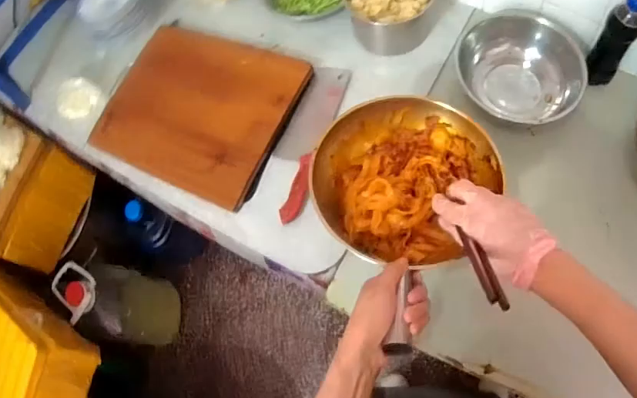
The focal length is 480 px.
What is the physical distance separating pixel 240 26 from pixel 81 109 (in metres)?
0.373

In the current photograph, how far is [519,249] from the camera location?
0.434m

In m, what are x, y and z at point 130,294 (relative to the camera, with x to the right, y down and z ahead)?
(-0.556, 0.269, 1.285)

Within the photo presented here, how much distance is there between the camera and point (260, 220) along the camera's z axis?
2.526 ft

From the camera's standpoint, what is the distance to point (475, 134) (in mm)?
591

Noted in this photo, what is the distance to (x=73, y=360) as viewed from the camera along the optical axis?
95.0cm

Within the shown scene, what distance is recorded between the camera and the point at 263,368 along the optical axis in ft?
4.658

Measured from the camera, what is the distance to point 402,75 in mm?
926

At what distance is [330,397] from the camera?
428 mm

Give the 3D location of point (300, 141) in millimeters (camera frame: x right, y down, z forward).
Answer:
(-32, -96, 804)

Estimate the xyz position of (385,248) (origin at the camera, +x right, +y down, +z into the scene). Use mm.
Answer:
(82, 61, 577)

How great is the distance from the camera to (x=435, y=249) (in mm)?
563

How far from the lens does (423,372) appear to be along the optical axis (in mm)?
1303
